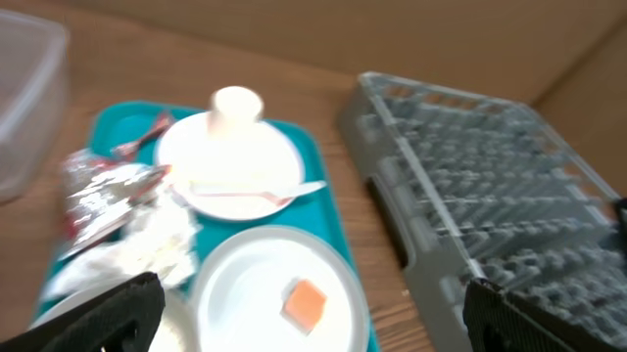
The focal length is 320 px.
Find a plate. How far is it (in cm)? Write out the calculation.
Pixel: (272, 255)
Opposite edges: (192, 288), (361, 288)
Span in pixels = 361 - 192 = 169 px
Real span ≈ 18.2 cm
Depth = focal length × real span / span in pixels = 320 × 18.2 / 169 = 34.5 cm
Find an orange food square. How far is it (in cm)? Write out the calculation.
Pixel: (304, 308)
Opposite edges: (292, 319), (319, 291)
Span in pixels = √((319 - 292)² + (319 - 291)²) = 39 px
Real span ≈ 3.8 cm
Depth = focal length × real span / span in pixels = 320 × 3.8 / 39 = 31.2 cm
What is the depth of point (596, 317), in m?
0.488
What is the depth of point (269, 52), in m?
0.666
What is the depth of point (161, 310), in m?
0.097
